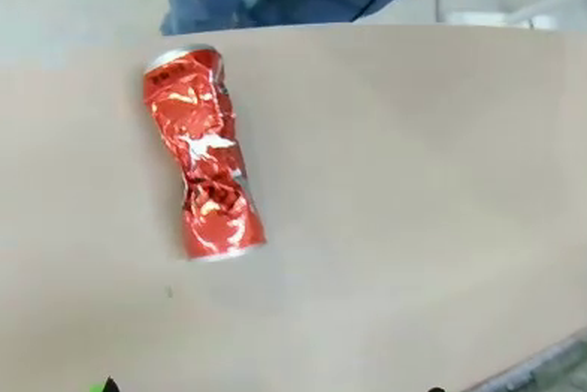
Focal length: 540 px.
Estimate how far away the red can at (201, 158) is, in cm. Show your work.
True size ≈ 12.8 cm
Opposite edges: (175, 51), (225, 256)
Size in pixels = √((225 - 175)² + (256 - 51)²) = 211 px
Depth = focal length × true size / size in pixels = 540 × 12.8 / 211 = 32.8 cm
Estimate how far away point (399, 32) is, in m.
0.389
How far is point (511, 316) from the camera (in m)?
0.422
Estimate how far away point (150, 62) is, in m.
0.351
